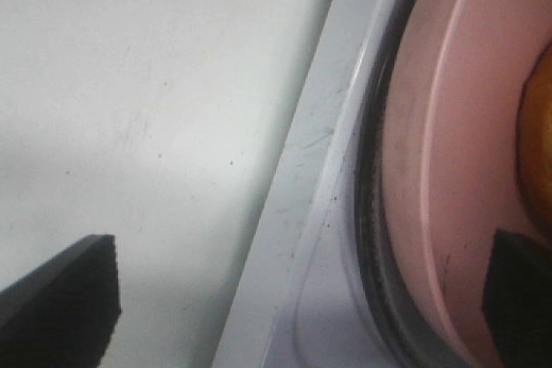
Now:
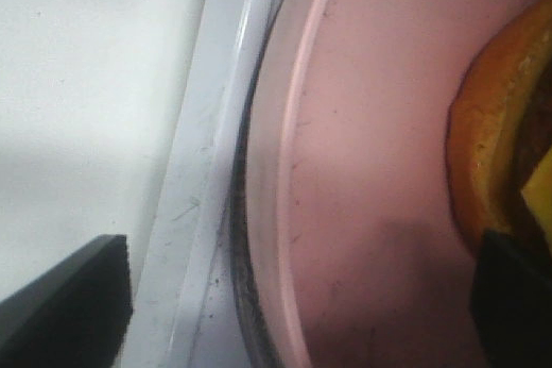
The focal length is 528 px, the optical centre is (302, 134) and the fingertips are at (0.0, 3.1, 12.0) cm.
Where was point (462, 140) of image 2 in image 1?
[536, 108]
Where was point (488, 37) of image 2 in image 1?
out of view
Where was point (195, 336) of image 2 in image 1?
[318, 238]
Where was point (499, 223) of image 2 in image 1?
out of view
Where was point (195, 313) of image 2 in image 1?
[321, 218]
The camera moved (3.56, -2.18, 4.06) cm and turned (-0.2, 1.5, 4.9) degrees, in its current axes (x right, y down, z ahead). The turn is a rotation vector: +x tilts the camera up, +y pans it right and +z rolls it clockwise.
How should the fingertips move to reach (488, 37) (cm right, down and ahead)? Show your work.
Match in image 1: out of view, so can't triangulate
Depth: about 21.1 cm
Right of the camera = (x - centre x) * depth / focal length = (488 - 302) * 21.1 / 528 = 7.4 cm
Down from the camera = (y - centre y) * depth / focal length = (37 - 134) * 21.1 / 528 = -3.9 cm
From the fingertips = (right, down, depth) - fingertips = (7.4, -3.9, 21.1) - (0.0, 3.1, 12.0) = (7.4, -7.0, 9.1) cm
Between the fingers? no
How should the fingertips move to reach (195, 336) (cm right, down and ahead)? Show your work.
Match in image 1: (318, 238)
Lens distortion: small
With the camera's turn undone = (318, 238) rotated by (0.2, -1.5, -4.9) degrees = (313, 235)
Shift in x = 313 - 195 = 118 px
Pixels from centre = 313 - 302 = 11 px
Depth = (focal length * move right - pixels from centre * move ahead) / shift = (528 * 3.56 - 11 * 4.06) / 118 = (1879.68 - 44.66) / 118 = 1835.02 / 118 = 15.6 cm
Right of the camera = (x - centre x) * depth / focal length = (195 - 302) * 15.6 / 528 = -3.2 cm
Down from the camera = (y - centre y) * depth / focal length = (336 - 134) * 15.6 / 528 = 6.0 cm
From the fingertips = (right, down, depth) - fingertips = (-3.2, 6.0, 15.6) - (0.0, 3.1, 12.0) = (-3.2, 2.9, 3.6) cm
Between the fingers? no
